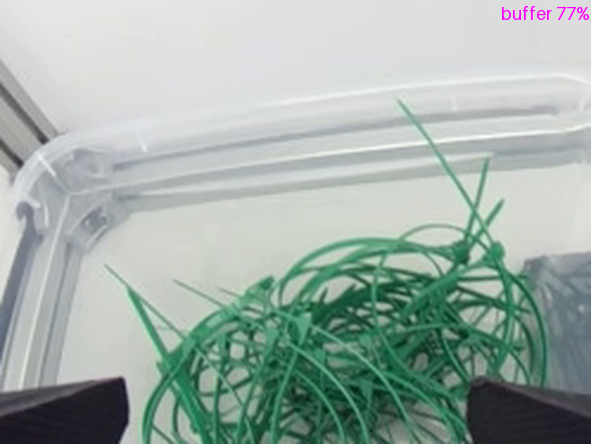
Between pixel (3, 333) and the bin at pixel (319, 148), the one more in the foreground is pixel (3, 333).
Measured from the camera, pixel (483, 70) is 36.8 centimeters away.
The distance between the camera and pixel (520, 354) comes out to 29.4 centimeters.
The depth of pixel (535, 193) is 36.9 centimeters.
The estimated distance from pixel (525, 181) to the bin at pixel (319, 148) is 15.8 centimeters.
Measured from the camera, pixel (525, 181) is 37.7 centimeters away.
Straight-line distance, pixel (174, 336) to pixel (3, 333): 17.1 centimeters.
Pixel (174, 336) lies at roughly 38.1 centimeters from the camera.
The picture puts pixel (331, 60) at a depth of 37.1 centimeters.
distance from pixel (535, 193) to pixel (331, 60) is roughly 17.7 centimeters
